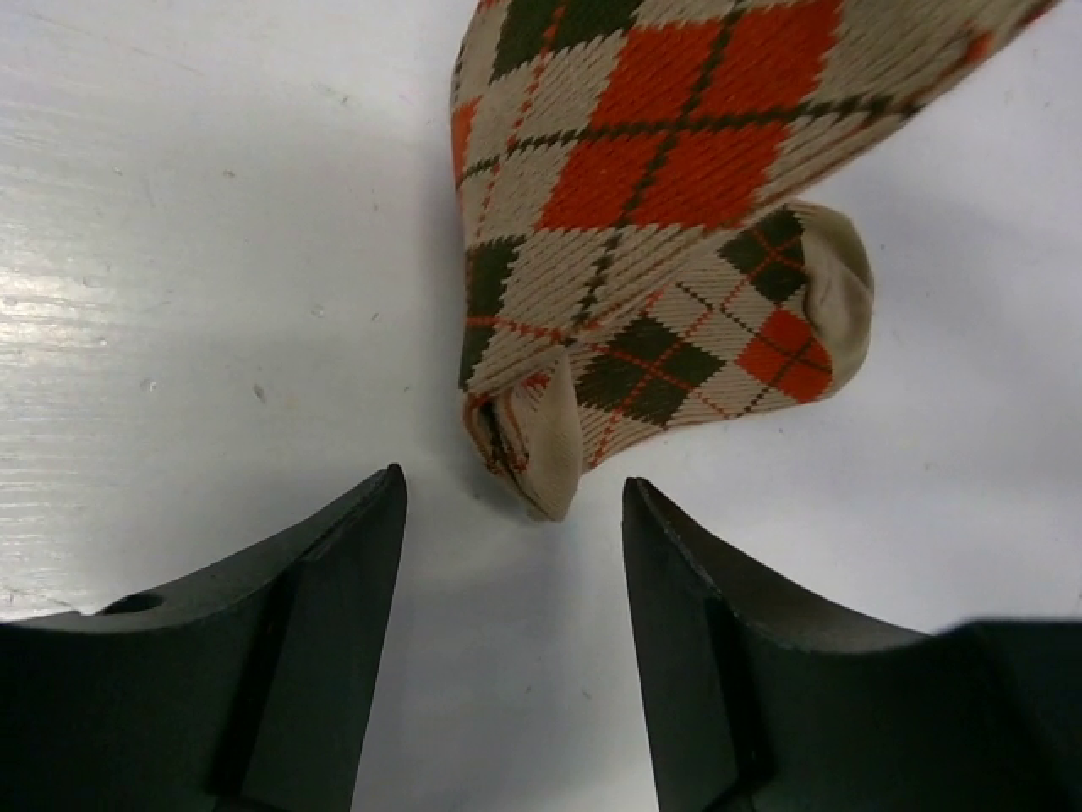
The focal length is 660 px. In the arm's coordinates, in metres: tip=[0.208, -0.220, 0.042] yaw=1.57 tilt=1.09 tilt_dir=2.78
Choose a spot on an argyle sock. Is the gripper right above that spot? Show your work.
Argyle sock: at (648, 198)
Where the gripper would land: (448, 486)
Error right in the picture: about -0.014 m (measured parallel to the ground, though from here the point appears right of the landing spot)
Error up in the picture: about 0.043 m
Picture right, in the arm's axes = (cos(yaw), sin(yaw)) = (cos(1.57), sin(1.57)) = (0.001, 1.000)
Picture up, in the arm's axes = (-sin(yaw), cos(yaw)) = (-1.000, 0.001)
Move = error right * picture right + error up * picture up = -0.014 * (0.001, 1.000) + 0.043 * (-1.000, 0.001) = (-0.043, -0.014) m
New position = tip + move = (0.208, -0.220) + (-0.043, -0.014) = (0.165, -0.234) m
Length of the move = sqrt((-0.043)^2 + (-0.014)^2) = 0.045 m
Lined up (within 0.02 m)? 0.045 >= 0.02, so no
